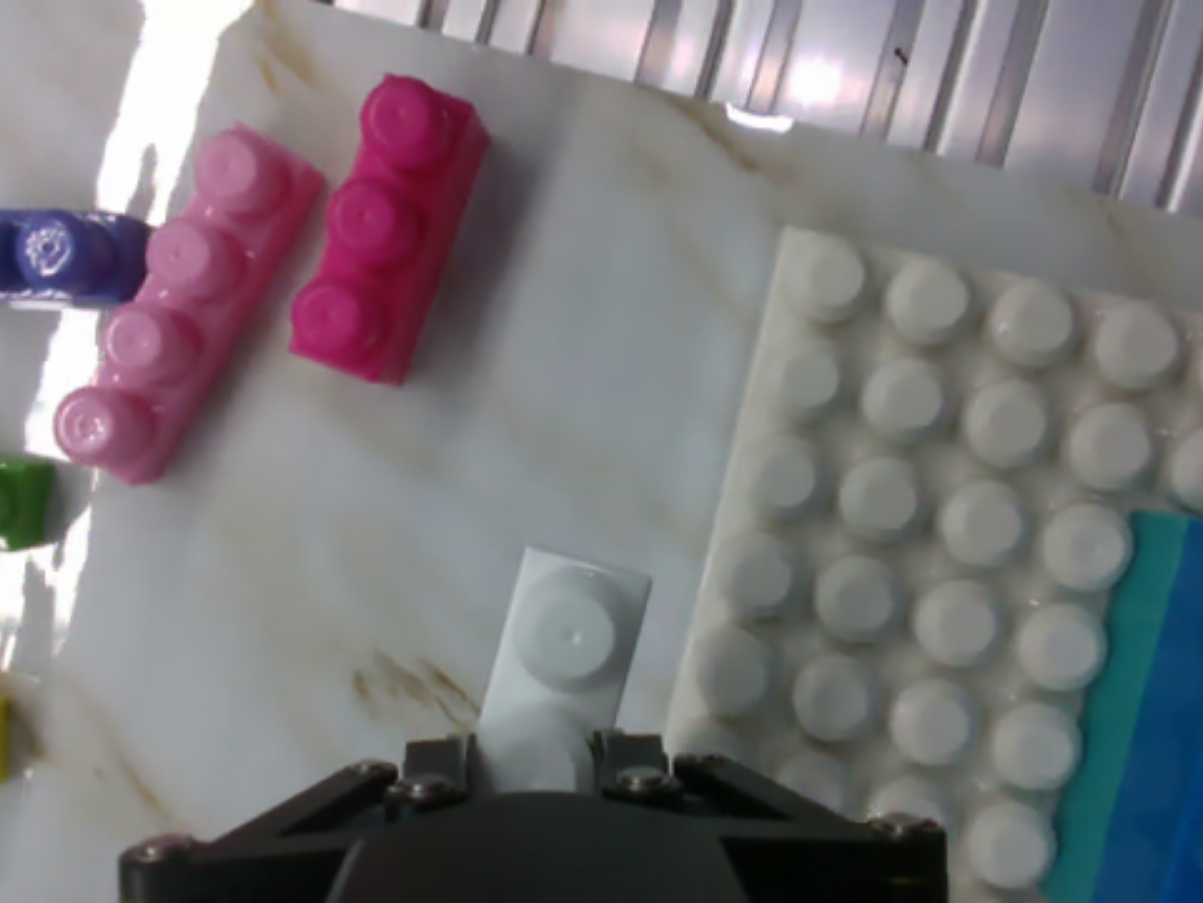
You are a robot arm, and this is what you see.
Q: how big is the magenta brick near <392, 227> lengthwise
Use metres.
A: 0.089 m
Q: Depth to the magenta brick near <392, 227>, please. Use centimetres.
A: 33.9 cm
